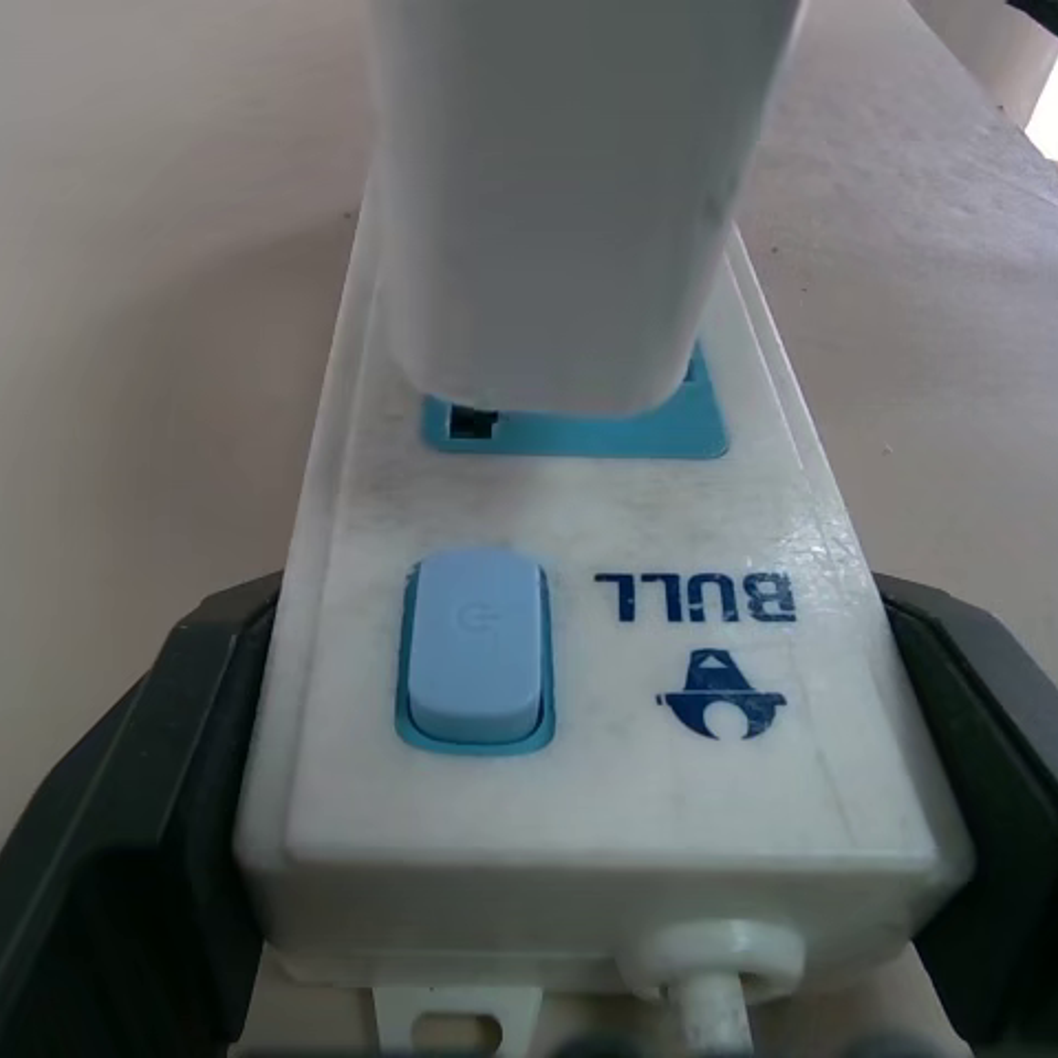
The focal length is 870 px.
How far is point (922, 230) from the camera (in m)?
0.196
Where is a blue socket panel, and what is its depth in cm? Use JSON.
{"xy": [697, 422], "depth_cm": 10.0}
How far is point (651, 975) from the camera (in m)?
0.070
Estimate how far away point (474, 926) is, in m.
0.072
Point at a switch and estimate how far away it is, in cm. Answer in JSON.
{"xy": [474, 649], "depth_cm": 7.4}
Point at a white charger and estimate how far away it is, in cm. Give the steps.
Pixel: (565, 199)
Endpoints: (382, 208), (730, 208)
Size in the image = 730 - 382 = 348 px
Physical size ~ 2.5 cm
Distance = focal length * physical size / size in the image = 870 * 2.5 / 348 = 6.2 cm
